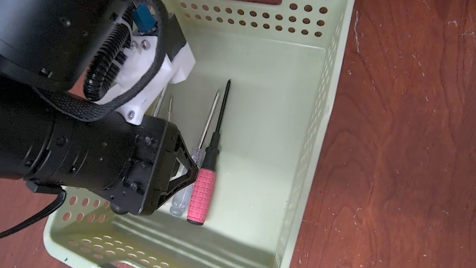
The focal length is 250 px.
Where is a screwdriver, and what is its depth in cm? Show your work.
Pixel: (203, 191)
Opposite edges: (195, 223), (230, 81)
Apparent size = √((230 − 195)² + (223 − 81)²) = 146 px
Actual size ≈ 15.9 cm
Distance = focal length × actual size / apparent size = 250 × 15.9 / 146 = 27.2 cm
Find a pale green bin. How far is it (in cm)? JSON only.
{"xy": [226, 260], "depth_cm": 26.6}
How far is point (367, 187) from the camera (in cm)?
25.7
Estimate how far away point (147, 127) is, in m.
0.19
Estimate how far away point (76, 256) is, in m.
0.21
